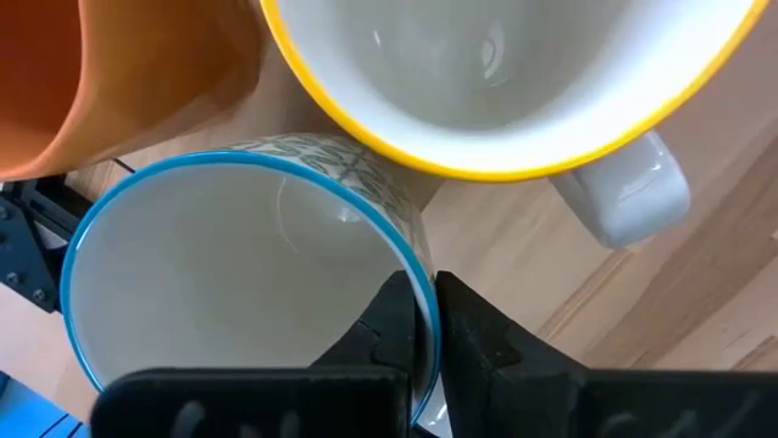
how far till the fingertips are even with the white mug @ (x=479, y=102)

around 7.6 centimeters

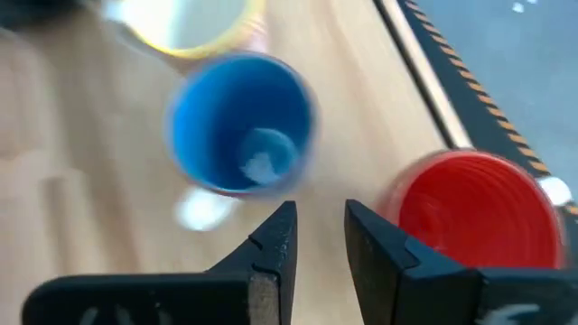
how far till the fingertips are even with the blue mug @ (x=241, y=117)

around 14.1 centimeters

